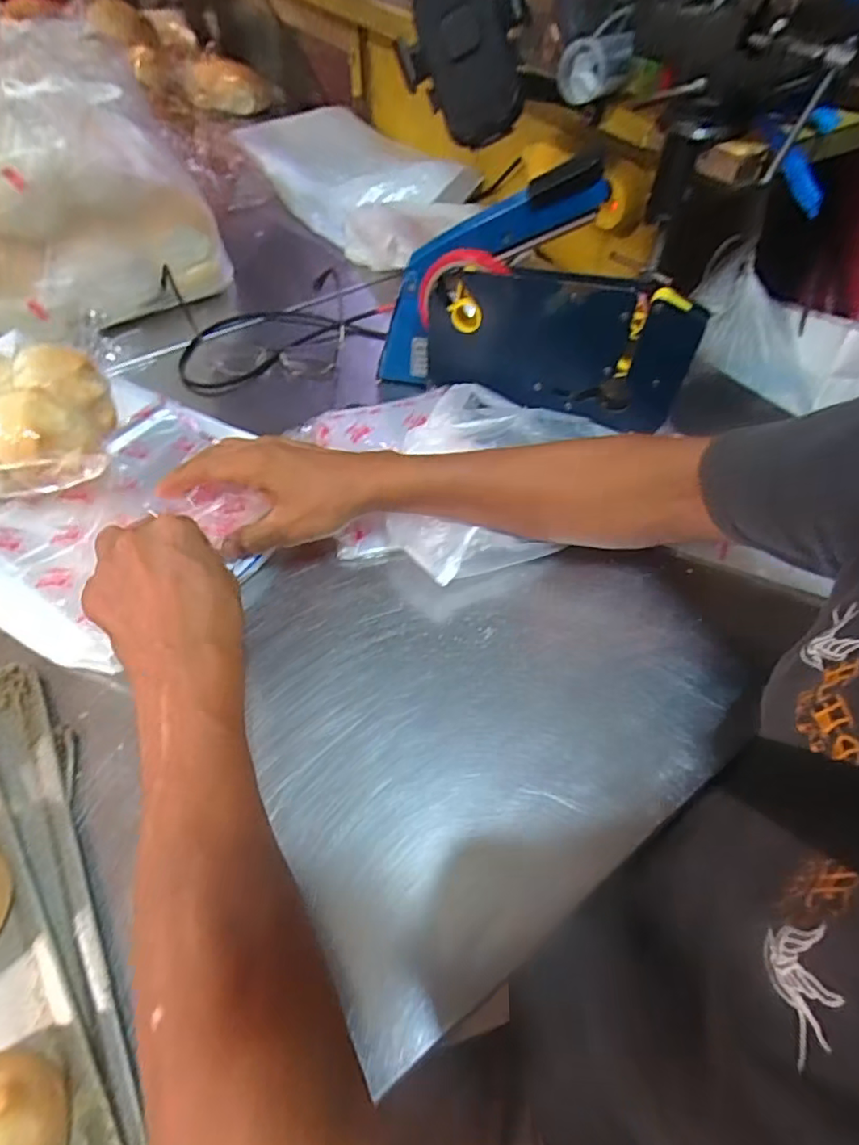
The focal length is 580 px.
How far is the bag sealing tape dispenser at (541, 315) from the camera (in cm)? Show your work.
Edge pixels: (412, 254), (710, 315)
Actual size: about 25.8 cm
Apparent size = sqrt((710 - 412)^2 + (315 - 254)^2) = 304 px
Distance from the camera = focal length * actual size / apparent size = 580 * 25.8 / 304 = 49.2 cm
